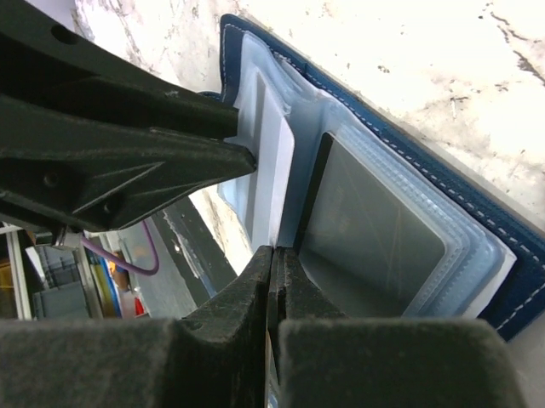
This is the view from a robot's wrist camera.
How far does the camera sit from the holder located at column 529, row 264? 7.8 centimetres.
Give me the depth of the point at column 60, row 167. 15.4 centimetres.
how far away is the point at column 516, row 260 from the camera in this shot 8.0 centimetres.
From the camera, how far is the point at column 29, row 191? 14.4 centimetres.
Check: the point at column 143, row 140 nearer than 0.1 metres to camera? No.
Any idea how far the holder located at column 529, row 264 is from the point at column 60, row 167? 16.4 centimetres.
